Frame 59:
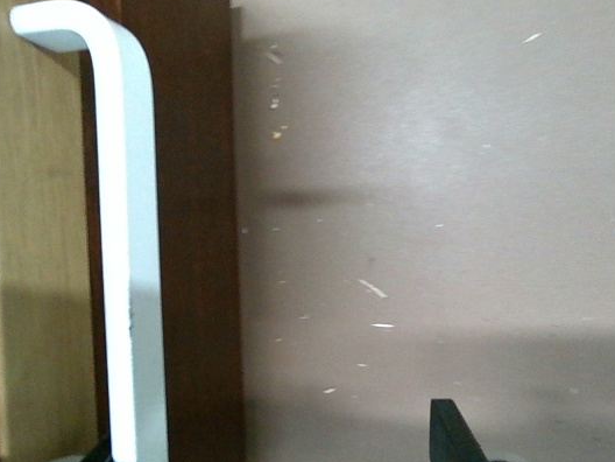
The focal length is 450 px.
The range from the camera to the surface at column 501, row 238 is 22.0 centimetres.
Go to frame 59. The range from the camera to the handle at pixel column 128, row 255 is 11.0 centimetres.
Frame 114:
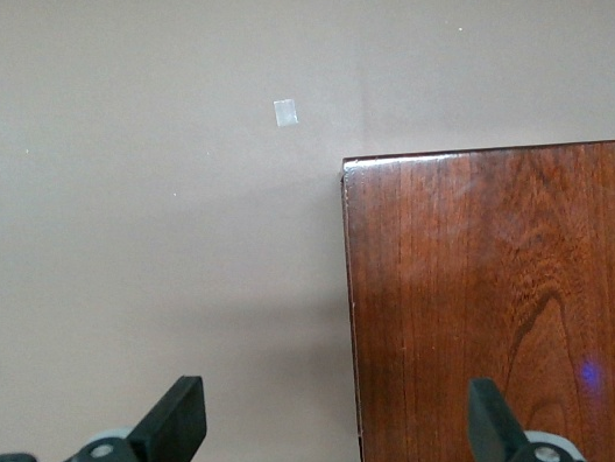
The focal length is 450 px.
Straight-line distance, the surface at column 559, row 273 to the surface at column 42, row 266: 57.6 centimetres.
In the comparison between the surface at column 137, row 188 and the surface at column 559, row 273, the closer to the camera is the surface at column 559, row 273.
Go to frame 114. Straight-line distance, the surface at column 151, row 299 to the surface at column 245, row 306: 11.7 centimetres.
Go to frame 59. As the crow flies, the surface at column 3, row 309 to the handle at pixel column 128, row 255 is 3.5 centimetres.
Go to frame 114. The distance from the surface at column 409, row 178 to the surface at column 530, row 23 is 33.4 centimetres.
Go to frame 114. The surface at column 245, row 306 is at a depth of 56.6 centimetres.
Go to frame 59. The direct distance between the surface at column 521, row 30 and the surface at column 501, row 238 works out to 10.1 centimetres.
